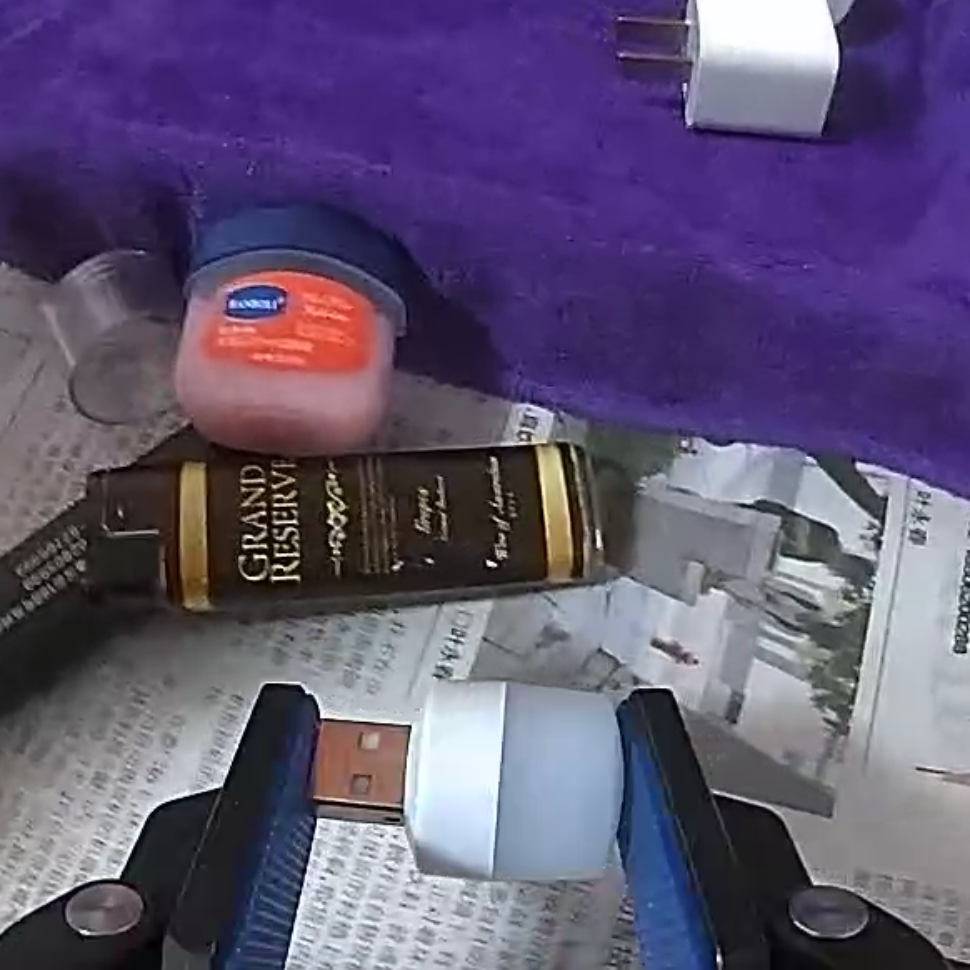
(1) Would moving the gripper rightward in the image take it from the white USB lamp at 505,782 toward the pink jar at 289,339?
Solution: no
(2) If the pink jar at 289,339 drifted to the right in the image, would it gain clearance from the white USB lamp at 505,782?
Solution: no
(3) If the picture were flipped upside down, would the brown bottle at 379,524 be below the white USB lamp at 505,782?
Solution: yes
